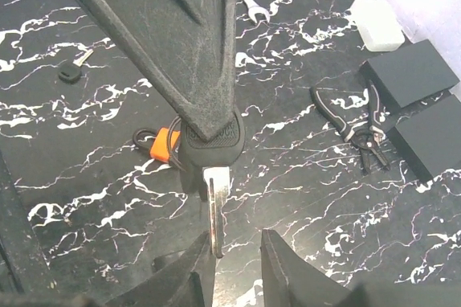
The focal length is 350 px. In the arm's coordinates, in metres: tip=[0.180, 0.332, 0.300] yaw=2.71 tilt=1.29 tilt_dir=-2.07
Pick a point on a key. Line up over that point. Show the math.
Key: at (71, 67)
Going straight down, the gripper lands at: (180, 303)
Error right in the image ~ -0.166 m
Error up in the image ~ 0.303 m
Image right, in the arm's axes = (cos(yaw), sin(yaw)) = (cos(2.71), sin(2.71)) = (-0.908, 0.418)
Image up, in the arm's axes = (-sin(yaw), cos(yaw)) = (-0.418, -0.908)
Move = error right * image right + error up * image up = -0.166 * (-0.908, 0.418) + 0.303 * (-0.418, -0.908) = (0.024, -0.345) m
Target = tip + move = (0.180, 0.332) + (0.024, -0.345) = (0.204, -0.013) m
Distance to move = sqrt(0.024**2 + (-0.345)**2) = 0.346 m
Lined up before moving (within 0.02 m)? 0.346 >= 0.02, so no
